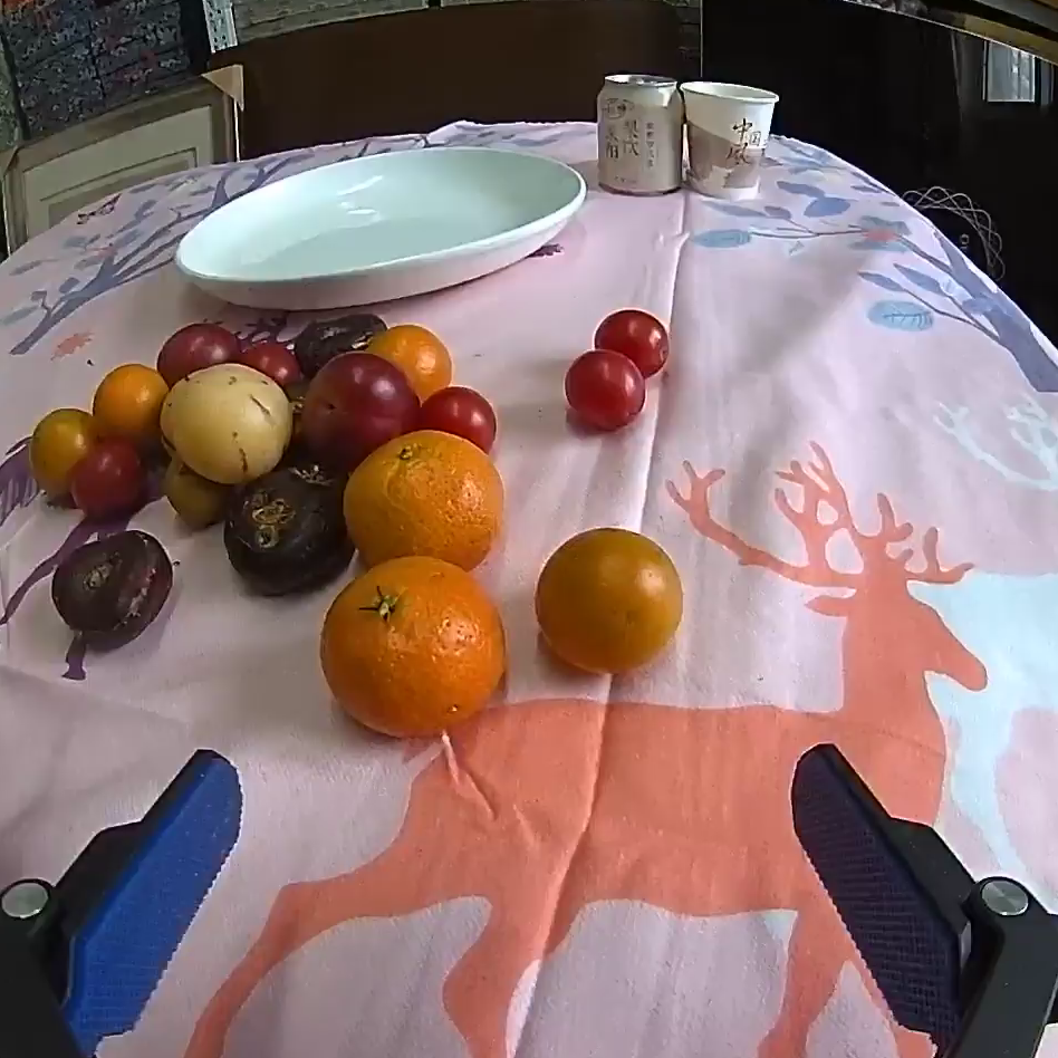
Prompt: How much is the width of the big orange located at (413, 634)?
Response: About 1.7 inches.

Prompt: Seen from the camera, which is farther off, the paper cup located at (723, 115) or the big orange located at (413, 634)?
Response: The paper cup.

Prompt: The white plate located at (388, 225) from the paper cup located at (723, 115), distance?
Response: About 9.8 inches.

